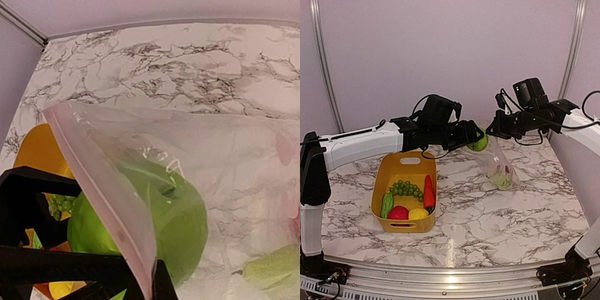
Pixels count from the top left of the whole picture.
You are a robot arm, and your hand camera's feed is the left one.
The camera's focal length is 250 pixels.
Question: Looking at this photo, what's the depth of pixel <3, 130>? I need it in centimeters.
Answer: 71.2 centimeters

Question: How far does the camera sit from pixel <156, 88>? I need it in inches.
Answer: 18.1 inches

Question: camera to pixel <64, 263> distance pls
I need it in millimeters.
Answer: 92 millimeters

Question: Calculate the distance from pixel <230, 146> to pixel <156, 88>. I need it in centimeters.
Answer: 19.2 centimeters

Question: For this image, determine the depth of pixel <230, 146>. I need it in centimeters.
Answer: 33.9 centimeters

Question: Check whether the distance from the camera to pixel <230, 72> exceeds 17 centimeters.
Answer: yes

